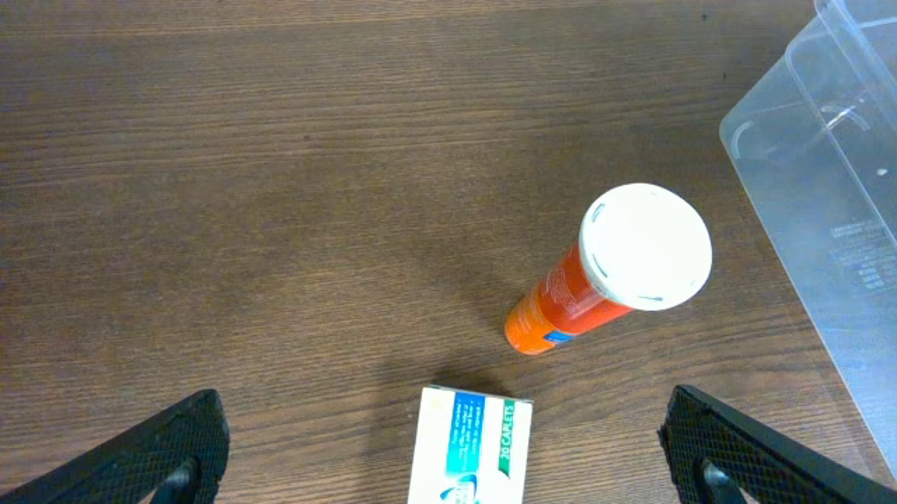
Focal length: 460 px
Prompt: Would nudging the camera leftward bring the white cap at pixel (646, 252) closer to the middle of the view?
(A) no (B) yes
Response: (A) no

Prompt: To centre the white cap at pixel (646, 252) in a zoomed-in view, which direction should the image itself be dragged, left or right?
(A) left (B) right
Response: (A) left

